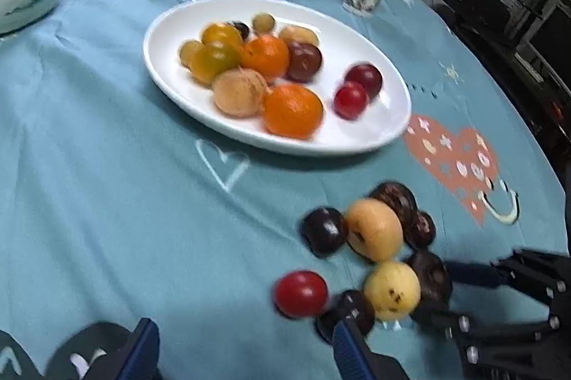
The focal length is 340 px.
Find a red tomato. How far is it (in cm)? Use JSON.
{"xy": [301, 293], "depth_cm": 19.1}
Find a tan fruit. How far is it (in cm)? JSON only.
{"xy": [376, 230], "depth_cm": 20.6}
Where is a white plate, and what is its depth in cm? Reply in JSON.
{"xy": [385, 119], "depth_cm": 28.6}
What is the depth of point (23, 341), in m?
0.163
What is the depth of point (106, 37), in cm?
29.6
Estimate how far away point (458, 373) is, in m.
0.208
